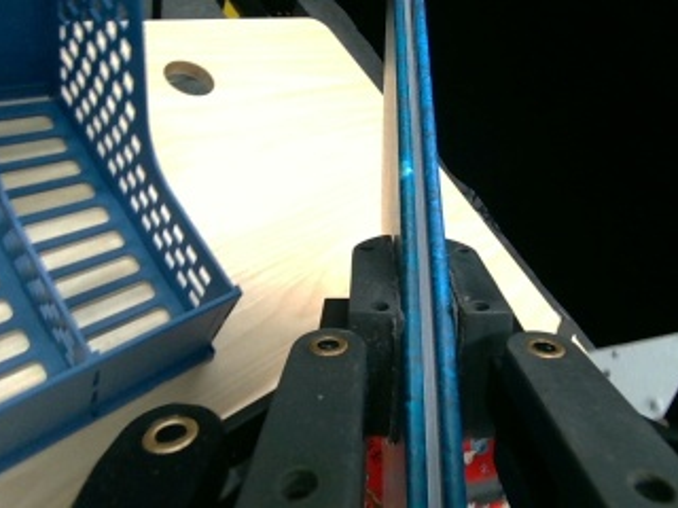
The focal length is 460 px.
camera to point (191, 322) distance pls
a. 81.8 cm b. 47.2 cm c. 27.2 cm d. 141.8 cm
Answer: c
Which object, point (123, 339) or point (568, 257), has more distance to the camera?
a. point (568, 257) b. point (123, 339)
Answer: a
Depth-wise, which is further back, point (475, 144) or point (295, 299)?
a. point (295, 299) b. point (475, 144)
Answer: b
Which of point (537, 132) and point (41, 430) is the camera farther from?
a. point (41, 430) b. point (537, 132)
Answer: b
Point (537, 132) to point (295, 299), how far?
a. 81.9 cm b. 263.6 cm c. 146.9 cm
Answer: a
How far is point (475, 144) located from point (123, 339)?
a. 192.9 cm b. 99.9 cm
Answer: b
